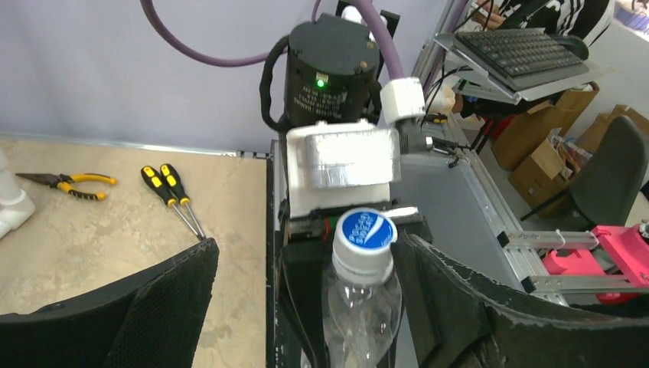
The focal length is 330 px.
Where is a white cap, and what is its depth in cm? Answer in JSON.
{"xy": [366, 230], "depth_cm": 15.4}
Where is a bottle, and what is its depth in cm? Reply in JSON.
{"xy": [361, 287], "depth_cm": 16.5}
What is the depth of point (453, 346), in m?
0.09
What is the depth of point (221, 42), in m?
0.62
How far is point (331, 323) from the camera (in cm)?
19.0
